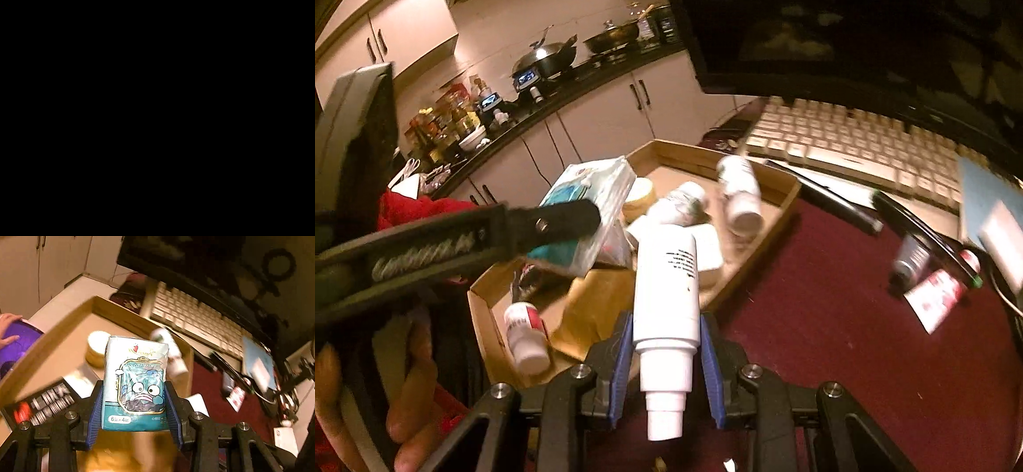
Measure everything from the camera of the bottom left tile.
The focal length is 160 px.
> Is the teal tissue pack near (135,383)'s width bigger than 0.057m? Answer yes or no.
No.
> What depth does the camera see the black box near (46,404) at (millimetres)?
138mm.
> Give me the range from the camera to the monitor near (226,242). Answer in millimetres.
250mm.
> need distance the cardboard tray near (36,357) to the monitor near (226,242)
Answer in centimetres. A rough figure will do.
41cm.
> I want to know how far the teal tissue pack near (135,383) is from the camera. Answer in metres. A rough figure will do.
0.11m.
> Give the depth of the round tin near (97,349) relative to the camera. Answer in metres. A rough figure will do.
0.20m.
